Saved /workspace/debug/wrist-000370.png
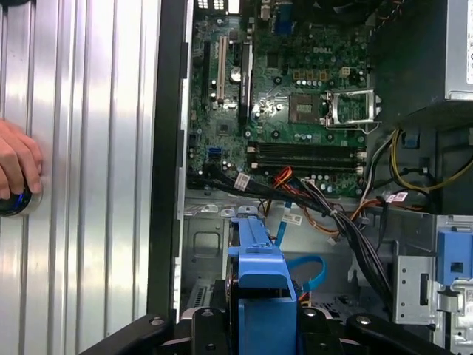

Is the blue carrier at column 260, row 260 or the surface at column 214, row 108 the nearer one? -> It's the blue carrier at column 260, row 260.
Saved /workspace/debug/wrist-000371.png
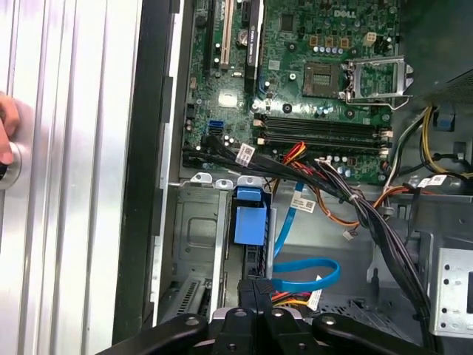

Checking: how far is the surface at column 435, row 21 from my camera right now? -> Depth: 29.4 centimetres.
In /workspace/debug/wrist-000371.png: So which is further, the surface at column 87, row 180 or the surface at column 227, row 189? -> The surface at column 87, row 180 is the more distant one.
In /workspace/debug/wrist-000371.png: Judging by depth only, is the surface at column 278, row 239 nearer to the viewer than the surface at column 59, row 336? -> yes
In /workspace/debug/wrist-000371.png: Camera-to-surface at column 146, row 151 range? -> About 19.2 centimetres.
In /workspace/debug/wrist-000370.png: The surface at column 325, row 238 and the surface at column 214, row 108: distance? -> That's roughly 24.0 centimetres.
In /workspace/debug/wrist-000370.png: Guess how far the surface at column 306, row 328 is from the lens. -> Its depth is about 10.4 centimetres.
